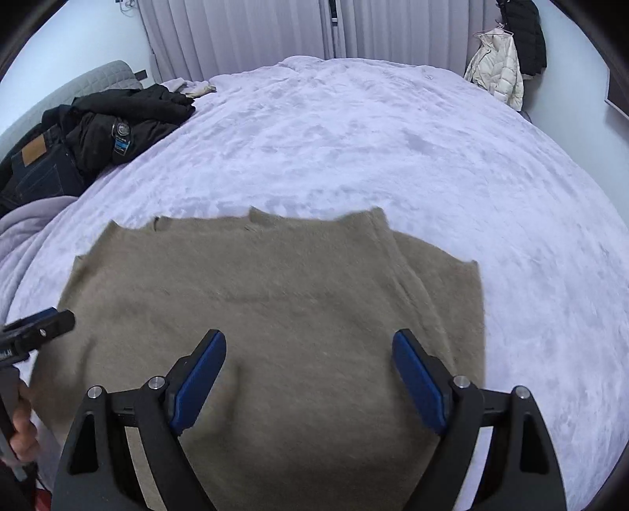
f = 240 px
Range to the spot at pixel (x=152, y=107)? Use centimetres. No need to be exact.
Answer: About 41cm from the camera.
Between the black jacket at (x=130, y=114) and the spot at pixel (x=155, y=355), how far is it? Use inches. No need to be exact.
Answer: Around 24in, point to point.
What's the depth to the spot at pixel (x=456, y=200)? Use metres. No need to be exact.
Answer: About 0.21m.
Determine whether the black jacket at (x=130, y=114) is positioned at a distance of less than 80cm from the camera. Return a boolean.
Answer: true
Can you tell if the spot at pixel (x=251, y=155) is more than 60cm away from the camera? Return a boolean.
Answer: false
